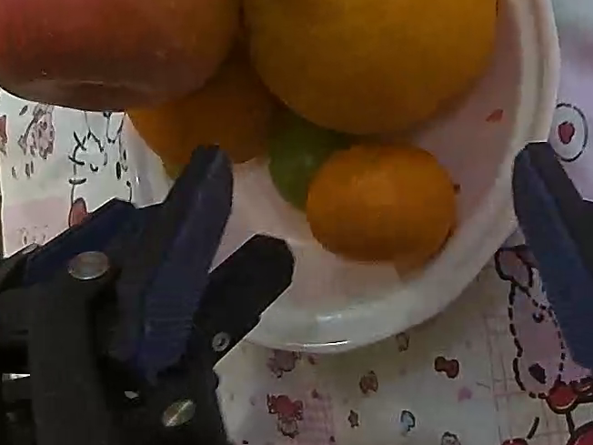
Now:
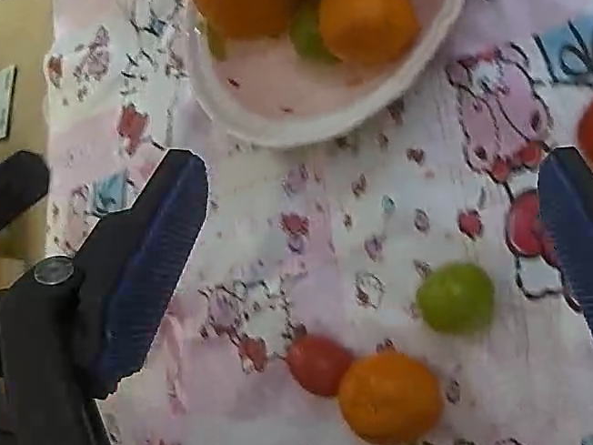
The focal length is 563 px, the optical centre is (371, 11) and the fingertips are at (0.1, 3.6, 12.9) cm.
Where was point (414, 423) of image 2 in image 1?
out of view
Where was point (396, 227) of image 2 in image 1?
out of view
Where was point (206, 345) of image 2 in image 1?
out of view
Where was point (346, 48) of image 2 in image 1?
[346, 238]
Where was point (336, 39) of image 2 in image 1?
[331, 227]
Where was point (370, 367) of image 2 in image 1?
out of view
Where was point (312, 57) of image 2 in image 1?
[300, 207]
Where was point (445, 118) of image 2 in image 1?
[490, 322]
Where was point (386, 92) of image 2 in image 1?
[409, 302]
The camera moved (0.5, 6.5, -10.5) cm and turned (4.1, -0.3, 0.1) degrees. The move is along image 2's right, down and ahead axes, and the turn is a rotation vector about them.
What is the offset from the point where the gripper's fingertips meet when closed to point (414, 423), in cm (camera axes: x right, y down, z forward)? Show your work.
Same point in image 1: out of view, so can't triangulate
Depth ≈ 18.5 cm
Right of the camera ≈ 1.8 cm
Down from the camera ≈ 16.9 cm
Offset = (right, down, depth) - fingertips = (1.8, 16.9, 18.5) - (0.1, 3.6, 12.9) = (1.7, 13.3, 5.6) cm
Between the fingers? no
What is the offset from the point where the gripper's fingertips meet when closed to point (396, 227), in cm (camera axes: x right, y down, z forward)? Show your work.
Same point in image 1: out of view, so can't triangulate
Depth ≈ 25.2 cm
Right of the camera ≈ 1.2 cm
Down from the camera ≈ 10.2 cm
Offset = (right, down, depth) - fingertips = (1.2, 10.2, 25.2) - (0.1, 3.6, 12.9) = (1.1, 6.6, 12.3) cm
Between the fingers? no
